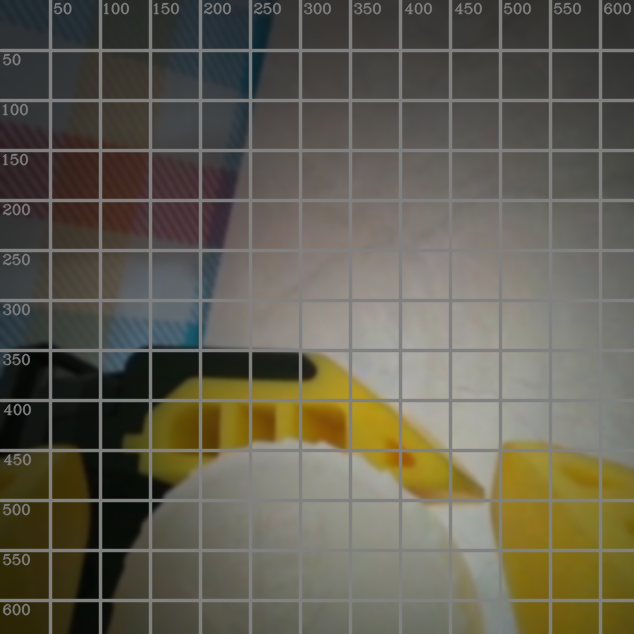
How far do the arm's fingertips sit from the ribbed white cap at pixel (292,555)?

0.4 inches

